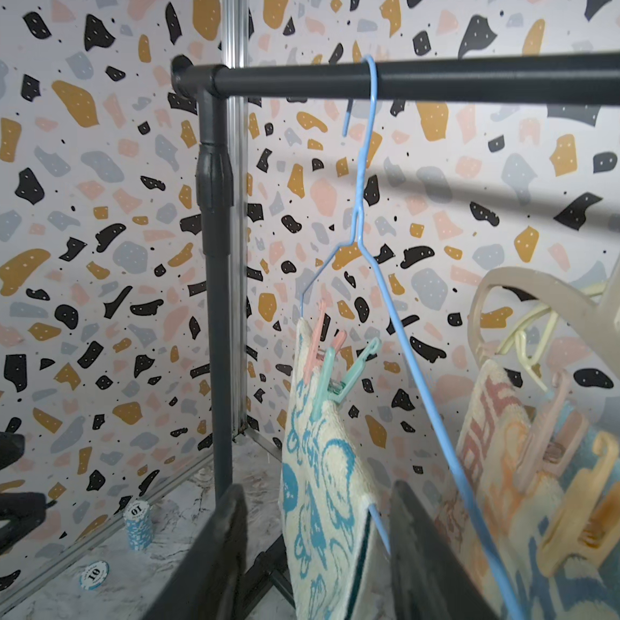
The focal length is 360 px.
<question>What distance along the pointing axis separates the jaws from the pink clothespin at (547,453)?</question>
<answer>9.0 centimetres</answer>
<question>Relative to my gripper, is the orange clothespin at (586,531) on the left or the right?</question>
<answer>Right</answer>
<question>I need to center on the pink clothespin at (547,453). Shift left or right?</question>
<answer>Right</answer>
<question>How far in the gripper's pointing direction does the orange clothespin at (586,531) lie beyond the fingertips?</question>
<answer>4.6 centimetres</answer>
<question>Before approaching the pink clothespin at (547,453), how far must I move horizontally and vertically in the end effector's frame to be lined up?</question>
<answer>13.3 centimetres right, then 8.5 centimetres down</answer>
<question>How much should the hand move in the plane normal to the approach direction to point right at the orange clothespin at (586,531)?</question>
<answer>12.7 centimetres right, then 8.3 centimetres down</answer>
